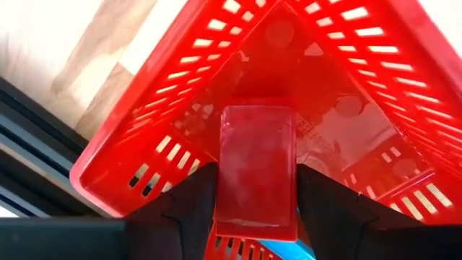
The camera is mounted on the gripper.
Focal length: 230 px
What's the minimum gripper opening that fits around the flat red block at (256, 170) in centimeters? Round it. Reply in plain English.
Looks like 3 centimetres.
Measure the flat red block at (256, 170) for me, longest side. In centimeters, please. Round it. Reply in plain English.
around 5 centimetres
